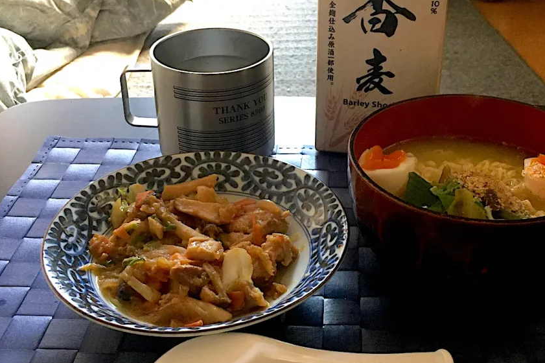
Find the distance between the stir-fried vegetable dish at <192, 254> and the camera. I need it in millimetres. 534 mm.
how far apart the stir-fried vegetable dish at <192, 254> and the blue and white ceramic plate at <234, 181>
I need it in millimetres. 82 mm.
which of the surface at <333, 28> and the surface at <159, 229> does the camera see from farther away The surface at <333, 28>.
Q: distance between the surface at <195, 104> and the stainless steel mug at <210, 91>, in millimetres? 12 mm.
How long would a straight line from the surface at <159, 229> to the surface at <333, 28> be, in millimetres? 183 mm.
What's the camera depth reading for the stainless steel mug at <210, 91>, in millimetres? 614 mm.
Is the blue and white ceramic plate at <234, 181> less than 200 mm away from where the picture was taken? (yes/no) No.
